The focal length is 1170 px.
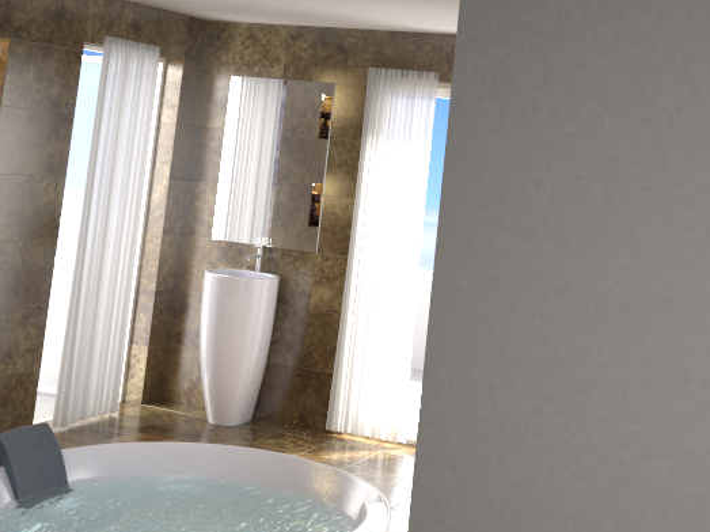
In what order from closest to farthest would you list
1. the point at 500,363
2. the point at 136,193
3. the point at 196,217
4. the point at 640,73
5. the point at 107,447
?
1. the point at 640,73
2. the point at 500,363
3. the point at 107,447
4. the point at 136,193
5. the point at 196,217

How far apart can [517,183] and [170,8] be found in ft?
15.9

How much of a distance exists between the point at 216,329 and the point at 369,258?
1005 millimetres

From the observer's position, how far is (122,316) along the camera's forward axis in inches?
296

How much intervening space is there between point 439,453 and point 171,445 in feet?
10.9

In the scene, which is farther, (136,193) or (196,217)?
(196,217)

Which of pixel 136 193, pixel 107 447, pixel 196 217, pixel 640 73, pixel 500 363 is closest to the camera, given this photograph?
pixel 640 73

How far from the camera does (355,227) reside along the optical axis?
7422mm

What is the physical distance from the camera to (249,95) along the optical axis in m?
7.74

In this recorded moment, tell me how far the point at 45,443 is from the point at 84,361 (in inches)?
56.9

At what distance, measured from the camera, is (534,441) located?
9.92ft

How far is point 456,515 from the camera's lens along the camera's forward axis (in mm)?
3123

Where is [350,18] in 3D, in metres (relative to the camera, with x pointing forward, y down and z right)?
(6.82, -1.44, -0.03)

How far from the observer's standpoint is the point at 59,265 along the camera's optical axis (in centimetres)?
805

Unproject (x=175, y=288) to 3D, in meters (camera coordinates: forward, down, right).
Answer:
(8.05, 0.12, -1.17)

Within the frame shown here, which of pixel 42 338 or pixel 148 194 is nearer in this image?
pixel 42 338

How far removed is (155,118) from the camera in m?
7.80

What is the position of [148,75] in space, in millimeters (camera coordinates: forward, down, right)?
(7351, -1181, -1283)

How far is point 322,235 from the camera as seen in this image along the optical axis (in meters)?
7.56

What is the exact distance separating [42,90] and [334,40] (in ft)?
6.10

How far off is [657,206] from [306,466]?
356 centimetres

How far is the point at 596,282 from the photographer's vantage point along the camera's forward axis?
9.61 feet

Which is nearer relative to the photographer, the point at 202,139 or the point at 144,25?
the point at 144,25
